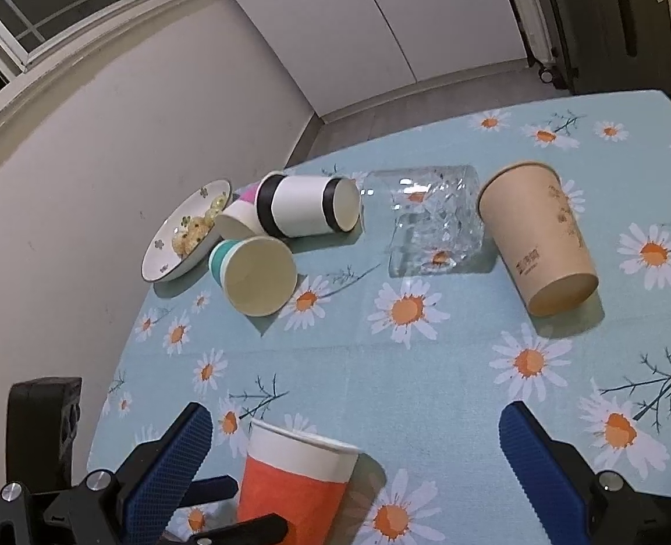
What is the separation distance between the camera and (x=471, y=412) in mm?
199

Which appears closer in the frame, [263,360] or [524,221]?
[524,221]

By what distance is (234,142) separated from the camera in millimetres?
1165

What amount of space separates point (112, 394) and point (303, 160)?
1.262 metres

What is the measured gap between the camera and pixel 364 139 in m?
1.369

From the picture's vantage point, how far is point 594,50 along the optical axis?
0.646 m

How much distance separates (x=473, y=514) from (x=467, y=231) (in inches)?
7.32

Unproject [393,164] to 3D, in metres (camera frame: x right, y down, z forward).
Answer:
(0.066, -0.127, 0.401)

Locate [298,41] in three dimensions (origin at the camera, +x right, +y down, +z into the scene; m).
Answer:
(-0.171, -1.008, 1.308)

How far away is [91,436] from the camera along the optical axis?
59.6cm

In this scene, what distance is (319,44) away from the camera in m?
1.311

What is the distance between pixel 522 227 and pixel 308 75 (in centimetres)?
153.8

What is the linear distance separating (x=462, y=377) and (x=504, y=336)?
0.131ft

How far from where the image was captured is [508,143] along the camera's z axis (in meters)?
0.328

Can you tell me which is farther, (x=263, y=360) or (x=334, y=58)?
(x=334, y=58)

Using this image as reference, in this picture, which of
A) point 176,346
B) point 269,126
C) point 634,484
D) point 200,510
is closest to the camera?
point 634,484

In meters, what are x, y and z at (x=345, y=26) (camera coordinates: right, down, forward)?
(0.026, -1.024, 1.224)

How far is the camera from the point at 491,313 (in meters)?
0.233

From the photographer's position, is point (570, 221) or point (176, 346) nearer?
point (570, 221)

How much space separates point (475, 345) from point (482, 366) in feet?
0.055

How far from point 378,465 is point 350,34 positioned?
5.032 feet

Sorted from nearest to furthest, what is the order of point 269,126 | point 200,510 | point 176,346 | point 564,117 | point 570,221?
point 570,221
point 200,510
point 564,117
point 176,346
point 269,126

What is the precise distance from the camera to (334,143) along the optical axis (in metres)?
1.473
